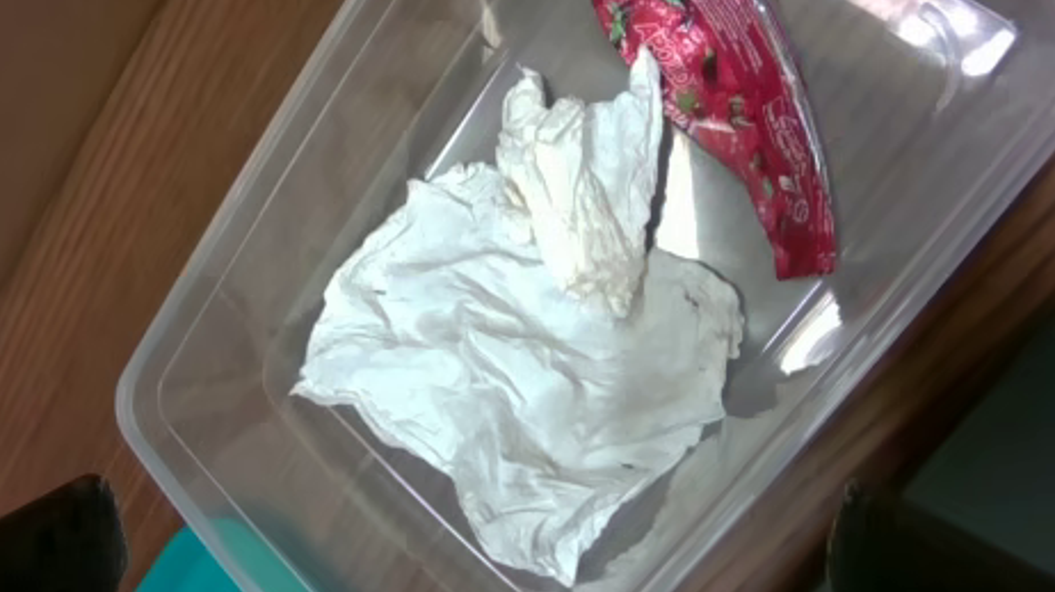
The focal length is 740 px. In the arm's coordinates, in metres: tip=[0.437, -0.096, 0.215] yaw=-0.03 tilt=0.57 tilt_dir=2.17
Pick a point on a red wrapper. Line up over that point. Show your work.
Red wrapper: pixel (686, 8)
Where the gripper would land: (665, 349)
Offset right in the picture: about 0.008 m
Offset up in the picture: about 0.132 m
Picture right, in the arm's axes = (cos(yaw), sin(yaw)) = (cos(-0.03), sin(-0.03)) = (1.000, -0.030)
Picture up, in the arm's axes = (-sin(yaw), cos(yaw)) = (0.030, 1.000)
Move = offset right * picture right + offset up * picture up = 0.008 * (1.000, -0.030) + 0.132 * (0.030, 1.000) = (0.012, 0.132) m
New position = tip + move = (0.437, -0.096) + (0.012, 0.132) = (0.449, 0.036) m
Length of the move = sqrt(0.012^2 + 0.132^2) = 0.133 m
Lined up before moving (within 0.02 m)? 0.133 >= 0.02, so no
